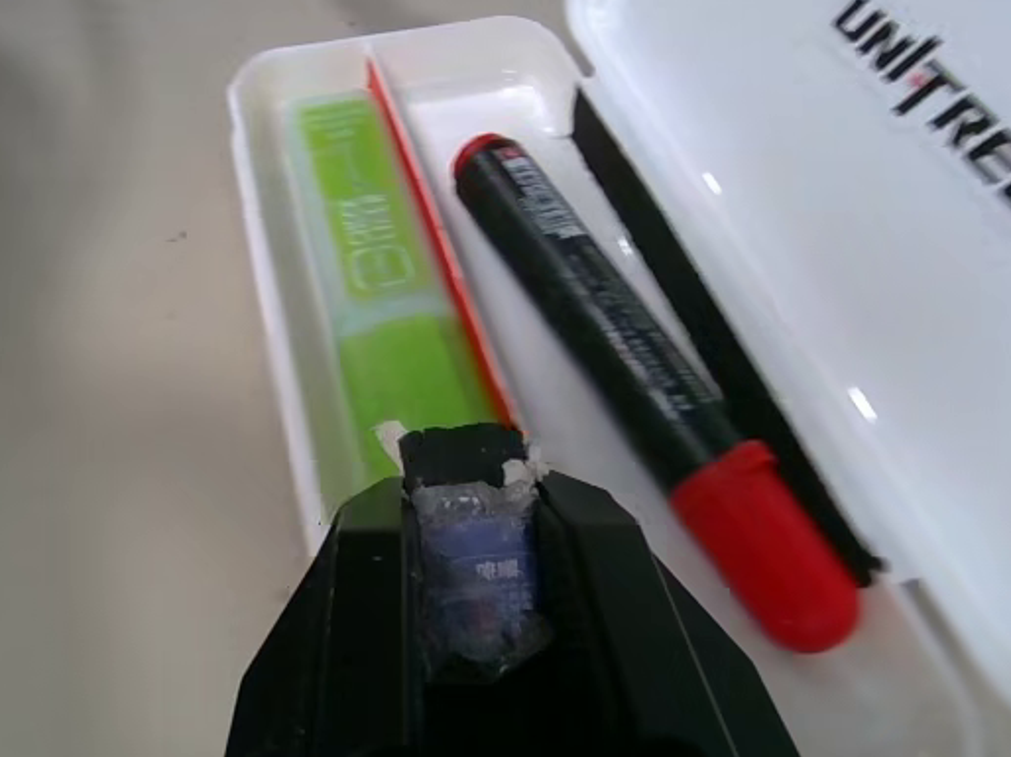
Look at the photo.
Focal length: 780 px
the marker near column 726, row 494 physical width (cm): 1.5
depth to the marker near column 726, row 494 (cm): 12.6
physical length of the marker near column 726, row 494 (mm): 120
